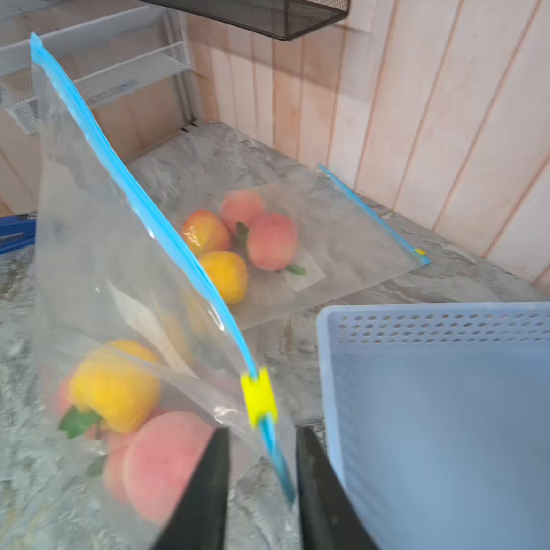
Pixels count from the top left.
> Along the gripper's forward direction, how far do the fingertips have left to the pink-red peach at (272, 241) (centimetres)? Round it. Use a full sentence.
Along where the gripper points, the separation between its tips and the pink-red peach at (272, 241) is 34 cm.
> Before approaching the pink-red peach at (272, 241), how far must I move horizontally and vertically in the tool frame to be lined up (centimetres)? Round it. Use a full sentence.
Aligning the claw with the pink-red peach at (272, 241) in the gripper's frame takes 1 cm to the right and 8 cm down.
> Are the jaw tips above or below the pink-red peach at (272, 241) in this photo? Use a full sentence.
In the photo, the jaw tips are below the pink-red peach at (272, 241).
